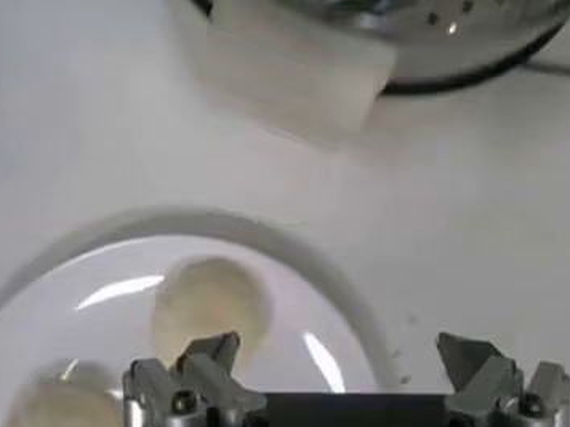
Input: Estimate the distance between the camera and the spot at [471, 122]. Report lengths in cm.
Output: 46.6 centimetres
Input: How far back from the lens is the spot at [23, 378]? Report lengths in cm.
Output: 37.8 centimetres
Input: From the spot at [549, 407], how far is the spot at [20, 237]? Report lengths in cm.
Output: 37.6 centimetres
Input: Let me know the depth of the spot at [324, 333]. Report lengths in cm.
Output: 40.2 centimetres
